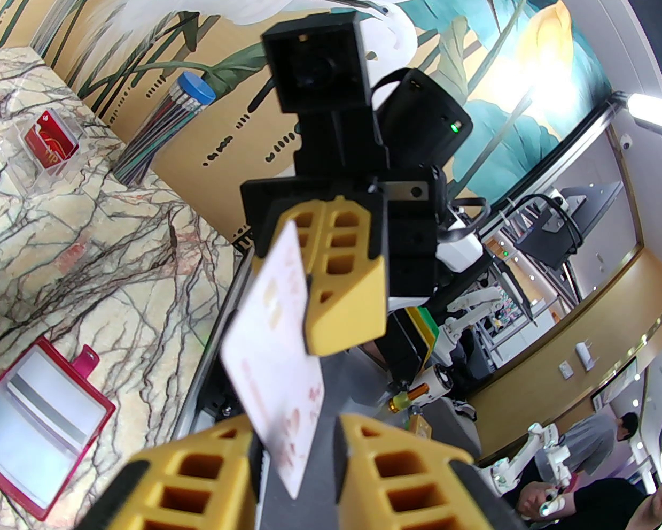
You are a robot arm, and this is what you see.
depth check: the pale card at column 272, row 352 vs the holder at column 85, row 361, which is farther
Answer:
the holder
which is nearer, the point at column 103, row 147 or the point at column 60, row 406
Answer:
the point at column 60, row 406
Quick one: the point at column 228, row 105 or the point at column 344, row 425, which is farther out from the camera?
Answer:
the point at column 228, row 105
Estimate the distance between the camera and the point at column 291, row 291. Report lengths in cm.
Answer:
10.7 cm
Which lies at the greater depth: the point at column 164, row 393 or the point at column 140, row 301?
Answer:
the point at column 140, row 301
